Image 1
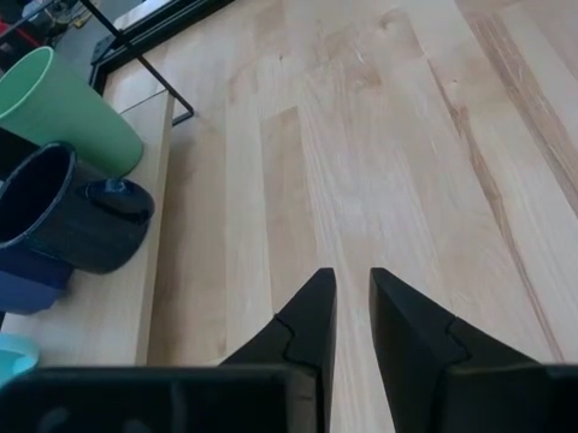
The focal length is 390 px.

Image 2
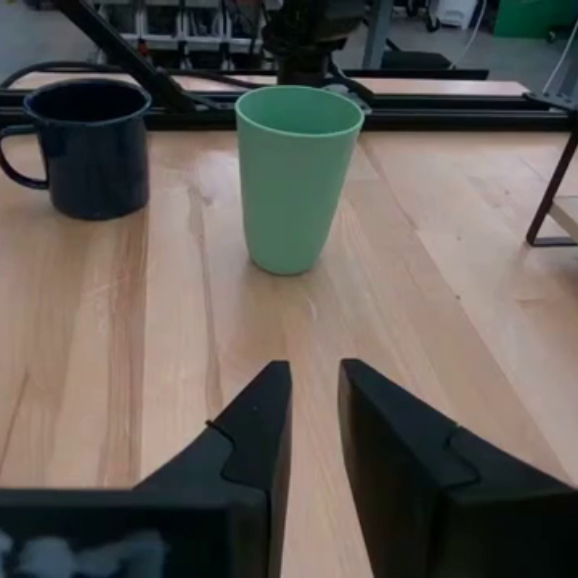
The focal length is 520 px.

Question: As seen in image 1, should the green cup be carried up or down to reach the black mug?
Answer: down

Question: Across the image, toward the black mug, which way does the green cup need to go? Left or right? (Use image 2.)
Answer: left

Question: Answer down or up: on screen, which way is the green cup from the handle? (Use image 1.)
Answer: up

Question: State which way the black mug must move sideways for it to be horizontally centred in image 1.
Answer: right

